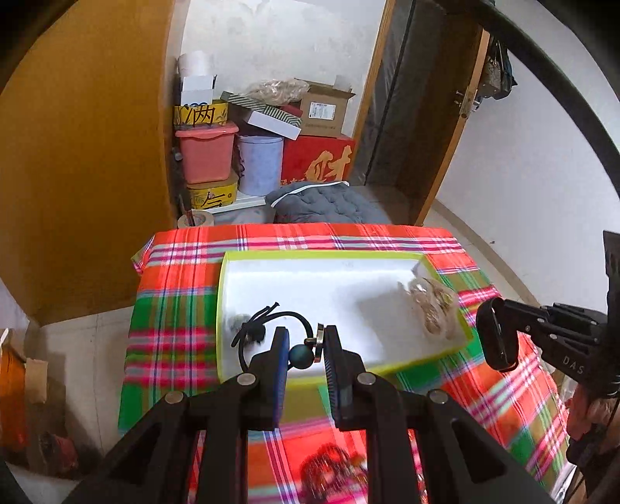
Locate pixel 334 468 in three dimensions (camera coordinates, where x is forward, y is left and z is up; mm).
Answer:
(146, -22, -164)

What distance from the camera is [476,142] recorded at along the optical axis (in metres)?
1.298

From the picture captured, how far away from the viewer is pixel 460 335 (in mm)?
235

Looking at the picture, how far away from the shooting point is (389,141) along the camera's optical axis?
162.3cm

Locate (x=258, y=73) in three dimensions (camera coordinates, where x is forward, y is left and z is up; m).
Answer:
(0.753, 0.211, 0.849)

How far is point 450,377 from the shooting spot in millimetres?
222

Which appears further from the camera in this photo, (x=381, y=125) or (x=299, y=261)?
(x=381, y=125)

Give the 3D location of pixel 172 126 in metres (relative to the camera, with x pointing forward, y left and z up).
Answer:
(0.586, 0.446, 0.475)

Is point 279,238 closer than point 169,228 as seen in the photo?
Yes

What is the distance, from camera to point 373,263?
315 mm

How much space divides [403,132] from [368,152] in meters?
0.385

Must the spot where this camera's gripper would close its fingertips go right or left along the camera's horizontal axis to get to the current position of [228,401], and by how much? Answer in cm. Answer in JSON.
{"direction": "left", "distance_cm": 2.5}

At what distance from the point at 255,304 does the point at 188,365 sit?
0.097 m

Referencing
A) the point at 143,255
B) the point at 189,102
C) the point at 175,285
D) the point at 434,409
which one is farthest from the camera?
the point at 189,102

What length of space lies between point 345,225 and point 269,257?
0.563 feet

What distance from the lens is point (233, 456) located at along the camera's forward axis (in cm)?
4.5

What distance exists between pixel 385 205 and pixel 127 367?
70.89 inches

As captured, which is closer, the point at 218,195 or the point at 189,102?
the point at 189,102

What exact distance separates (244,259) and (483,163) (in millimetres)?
1927

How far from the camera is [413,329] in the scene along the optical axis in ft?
0.864

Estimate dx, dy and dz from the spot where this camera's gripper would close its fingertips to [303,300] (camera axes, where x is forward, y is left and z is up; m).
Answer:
(0.139, 0.005, 0.001)

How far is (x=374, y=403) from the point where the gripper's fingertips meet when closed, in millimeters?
69

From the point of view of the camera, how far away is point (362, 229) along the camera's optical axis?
0.398m

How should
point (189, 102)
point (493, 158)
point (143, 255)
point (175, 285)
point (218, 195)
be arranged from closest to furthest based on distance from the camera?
point (175, 285) < point (143, 255) < point (189, 102) < point (218, 195) < point (493, 158)

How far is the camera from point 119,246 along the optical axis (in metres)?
0.535

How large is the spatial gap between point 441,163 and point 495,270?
102.0 centimetres

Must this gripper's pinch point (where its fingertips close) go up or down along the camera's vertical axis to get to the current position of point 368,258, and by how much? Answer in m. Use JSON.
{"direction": "up", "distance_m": 0.051}
